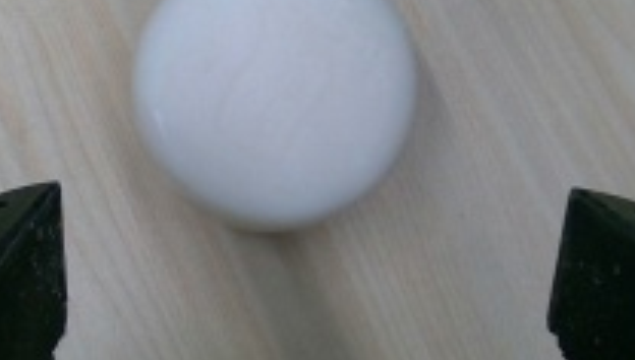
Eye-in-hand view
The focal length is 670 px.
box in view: nope
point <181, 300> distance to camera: 0.18 meters
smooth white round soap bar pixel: <273, 83>
